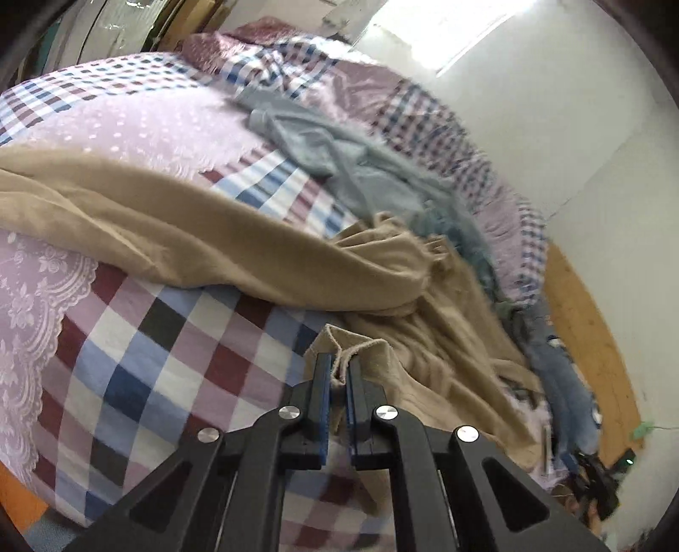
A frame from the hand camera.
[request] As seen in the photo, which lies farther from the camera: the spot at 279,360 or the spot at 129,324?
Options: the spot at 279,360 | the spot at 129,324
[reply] the spot at 279,360
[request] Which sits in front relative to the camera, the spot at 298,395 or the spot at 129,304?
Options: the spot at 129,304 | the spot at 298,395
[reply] the spot at 298,395
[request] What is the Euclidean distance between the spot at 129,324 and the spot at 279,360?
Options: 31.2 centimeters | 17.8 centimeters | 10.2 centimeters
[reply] 10.2 centimeters
